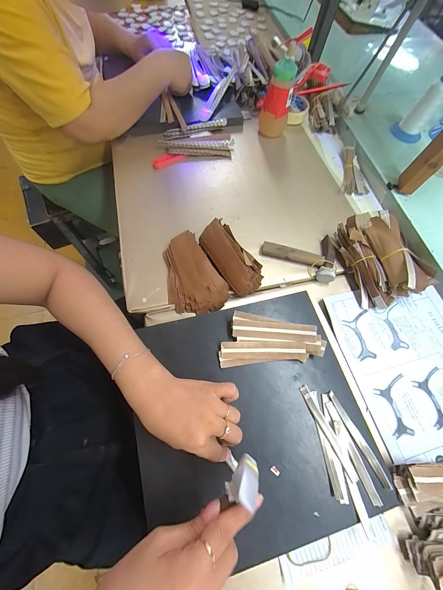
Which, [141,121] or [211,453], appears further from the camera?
[141,121]

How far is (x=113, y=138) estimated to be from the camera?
1.616 feet

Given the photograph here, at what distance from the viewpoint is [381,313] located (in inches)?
16.15

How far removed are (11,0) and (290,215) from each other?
0.526 metres

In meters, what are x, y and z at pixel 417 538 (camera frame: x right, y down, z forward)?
(0.241, 0.301, 0.289)

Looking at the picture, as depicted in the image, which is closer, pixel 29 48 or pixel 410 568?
pixel 410 568

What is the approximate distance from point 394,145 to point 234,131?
40.5 cm

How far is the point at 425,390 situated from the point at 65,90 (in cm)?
76.0

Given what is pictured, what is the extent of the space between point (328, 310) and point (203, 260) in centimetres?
23.1

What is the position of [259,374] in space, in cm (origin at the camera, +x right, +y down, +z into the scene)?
(5.5, 11.6, 34.0)

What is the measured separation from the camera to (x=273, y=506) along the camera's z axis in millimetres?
283

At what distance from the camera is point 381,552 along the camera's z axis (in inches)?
11.22

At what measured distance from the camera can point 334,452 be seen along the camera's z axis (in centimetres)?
30.4

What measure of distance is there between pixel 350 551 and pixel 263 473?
13.3cm

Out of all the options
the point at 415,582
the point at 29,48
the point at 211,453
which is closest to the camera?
the point at 211,453

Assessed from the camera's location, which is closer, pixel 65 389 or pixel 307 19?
pixel 65 389

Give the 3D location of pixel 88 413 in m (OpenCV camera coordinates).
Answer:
(-0.201, 0.180, 0.355)

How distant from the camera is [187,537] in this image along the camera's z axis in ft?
0.663

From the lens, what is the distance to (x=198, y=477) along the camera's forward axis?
0.287m

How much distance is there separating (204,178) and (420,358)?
51.6 centimetres

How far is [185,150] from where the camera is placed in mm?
514

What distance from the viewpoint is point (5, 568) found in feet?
0.922

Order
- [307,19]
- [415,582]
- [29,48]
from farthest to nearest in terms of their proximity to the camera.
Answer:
1. [307,19]
2. [29,48]
3. [415,582]
